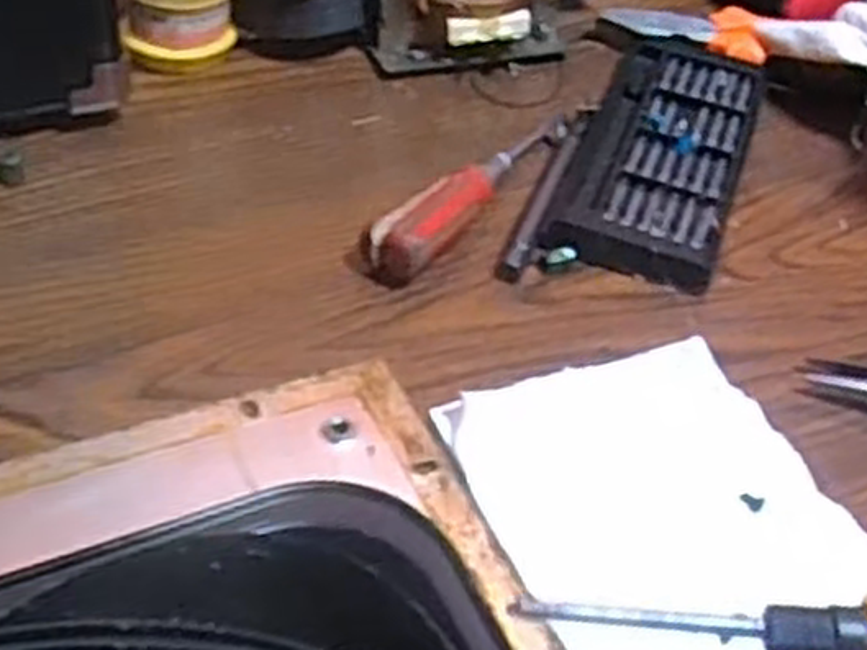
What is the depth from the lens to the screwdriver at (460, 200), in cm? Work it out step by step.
Opposite edges: (384, 284), (564, 116)
True size parallel to the image plane ≈ 9.7 cm
Size in pixels = √((564 - 384)² + (284 - 116)²) = 246 px
Focal length ≈ 1210 px
Depth = focal length · true size / size in pixels = 1210 · 9.7 / 246 = 47.7 cm
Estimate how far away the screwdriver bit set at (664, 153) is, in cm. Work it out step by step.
Opposite edges: (696, 47), (617, 272)
True size parallel to the image plane ≈ 10.1 cm
Size in pixels = √((696 - 617)² + (272 - 47)²) = 238 px
Depth = focal length · true size / size in pixels = 1210 · 10.1 / 238 = 51.3 cm
